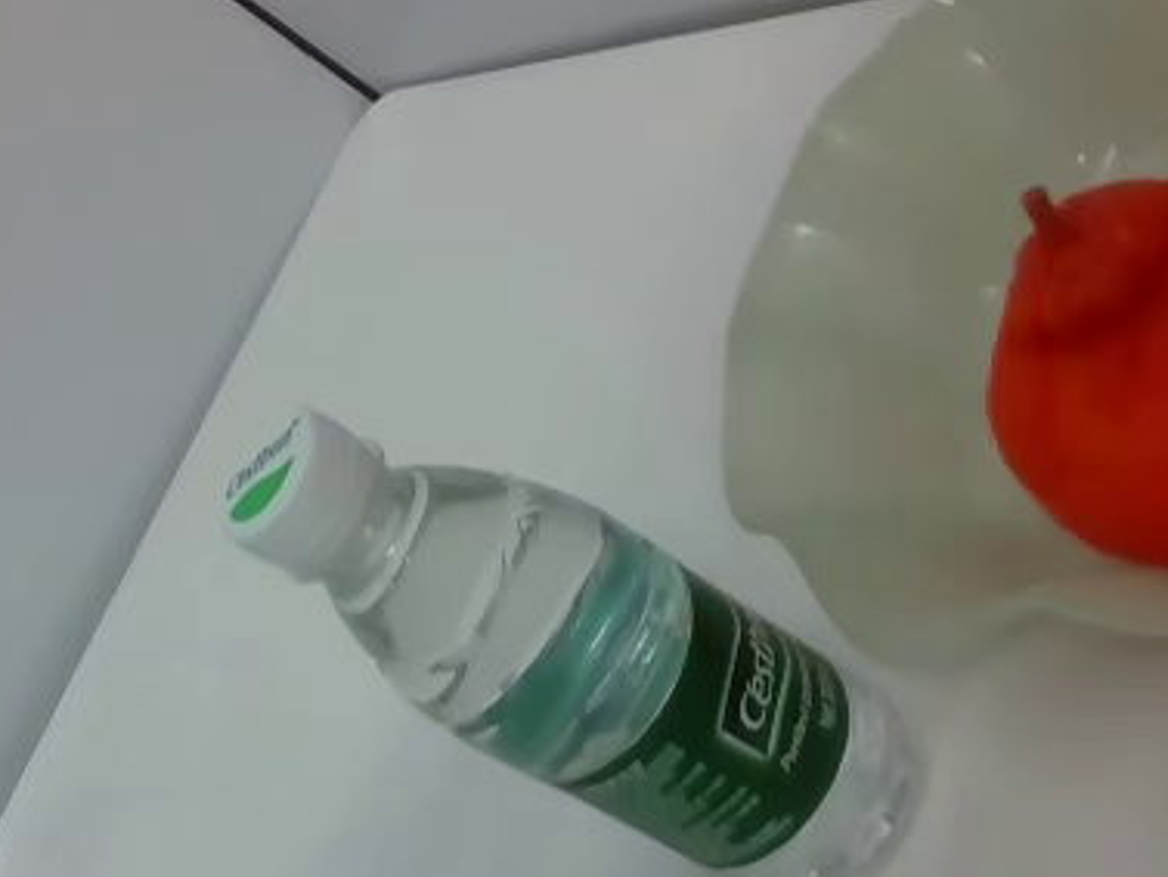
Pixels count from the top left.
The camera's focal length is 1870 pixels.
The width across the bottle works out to 5.7 cm.
